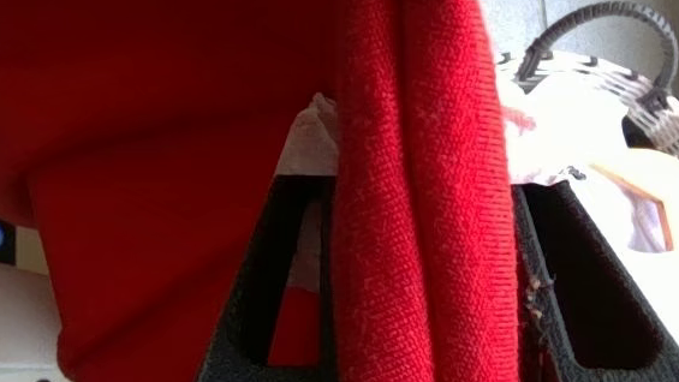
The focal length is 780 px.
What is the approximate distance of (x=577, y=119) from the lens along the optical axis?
67.6 cm

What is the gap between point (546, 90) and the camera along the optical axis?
0.69 meters

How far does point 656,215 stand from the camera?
26.16 inches

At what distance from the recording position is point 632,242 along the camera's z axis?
0.67m
